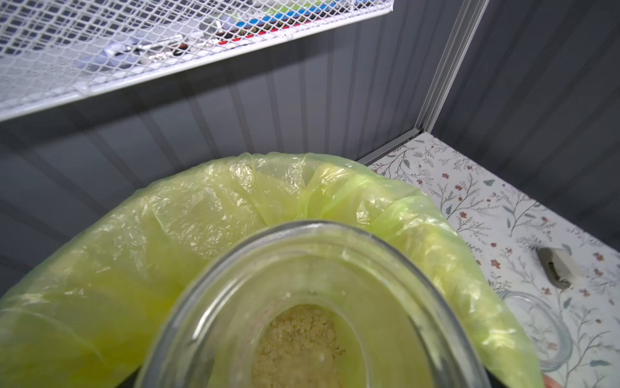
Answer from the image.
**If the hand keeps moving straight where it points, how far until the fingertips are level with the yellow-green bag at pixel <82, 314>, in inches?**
The yellow-green bag at pixel <82, 314>: 1.1 inches.

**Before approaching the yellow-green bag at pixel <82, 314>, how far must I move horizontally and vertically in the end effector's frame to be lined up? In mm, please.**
Move the gripper 145 millimetres to the left and 38 millimetres down.

